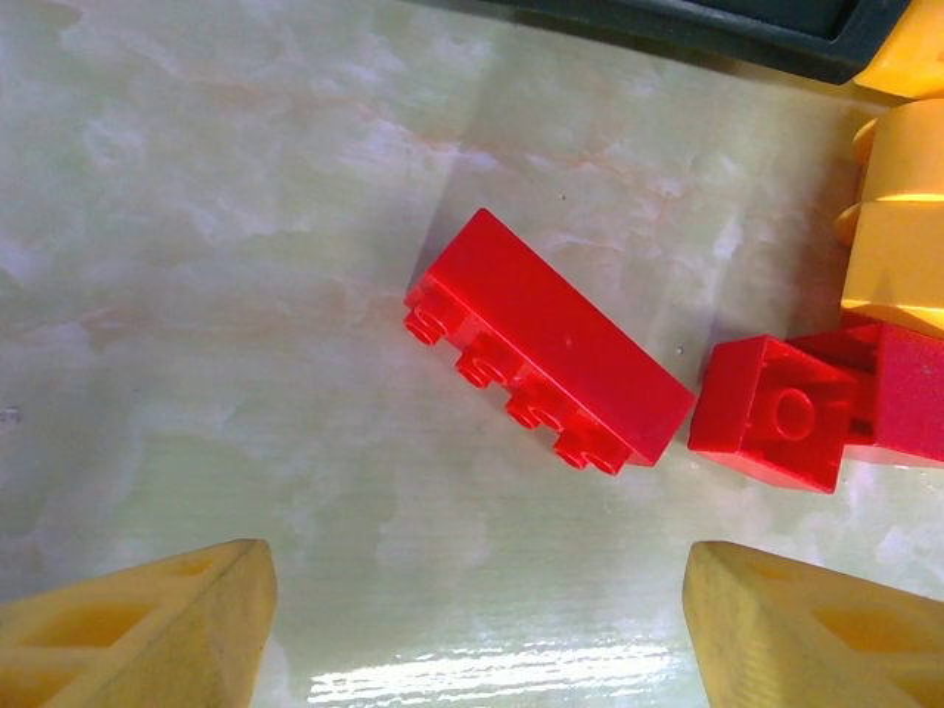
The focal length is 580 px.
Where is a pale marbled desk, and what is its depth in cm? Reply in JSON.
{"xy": [223, 221], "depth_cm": 13.4}
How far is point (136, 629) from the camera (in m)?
0.064
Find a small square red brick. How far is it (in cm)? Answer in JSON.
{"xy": [775, 415], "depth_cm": 14.5}
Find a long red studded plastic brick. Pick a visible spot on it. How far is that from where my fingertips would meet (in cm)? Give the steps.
Where the fingertips would meet: pixel (478, 534), depth ≈ 9.5 cm
Long red studded plastic brick: pixel (546, 362), depth ≈ 11.9 cm
Forward = object depth − fingertip depth = 11.9 − 9.5 = 2.4 cm
Right of the fingertips ≈ 1.4 cm
Down from the fingertips ≈ -2.8 cm
Straight-line distance = √(forward² + right² + down²) = √(2.4² + 1.4² + (-2.8)²) = 3.9 cm
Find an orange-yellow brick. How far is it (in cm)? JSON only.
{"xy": [900, 221], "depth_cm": 15.6}
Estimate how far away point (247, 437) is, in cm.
13.0
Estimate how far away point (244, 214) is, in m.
0.136
